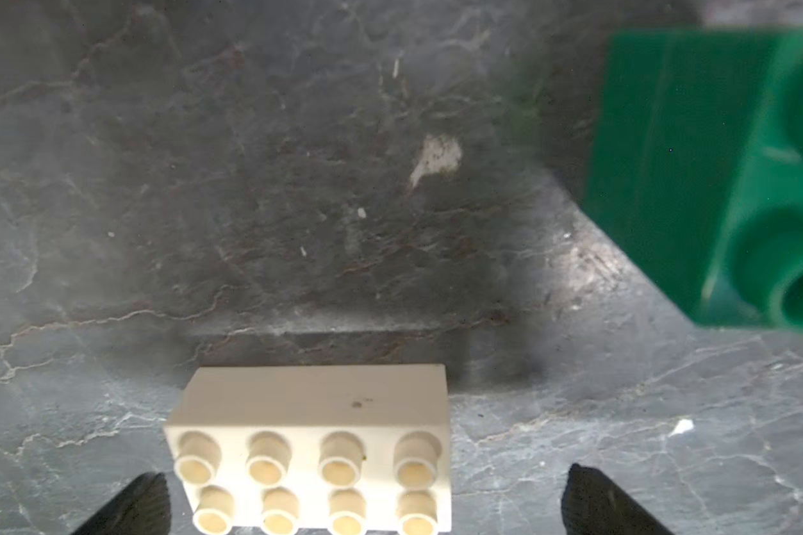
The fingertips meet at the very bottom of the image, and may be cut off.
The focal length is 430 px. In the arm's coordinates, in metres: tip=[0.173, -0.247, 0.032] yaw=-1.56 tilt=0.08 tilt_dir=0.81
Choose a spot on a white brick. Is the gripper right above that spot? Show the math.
White brick: at (307, 456)
Spot straight below the gripper: (367, 495)
Error right in the image ≈ -0.014 m
Error up in the image ≈ 0.009 m
Image right, in the arm's axes = (cos(yaw), sin(yaw)) = (cos(-1.56), sin(-1.56)) = (0.011, -1.000)
Image up, in the arm's axes = (-sin(yaw), cos(yaw)) = (1.000, 0.011)
Move = error right · image right + error up · image up = -0.014 · (0.011, -1.000) + 0.009 · (1.000, 0.011) = (0.009, 0.014) m
New position = tip + move = (0.173, -0.247) + (0.009, 0.014) = (0.182, -0.233) m
Distance to move = √(0.009² + 0.014²) = 0.017 m
Lined up (within 0.02 m)? 0.017 < 0.02, so yes
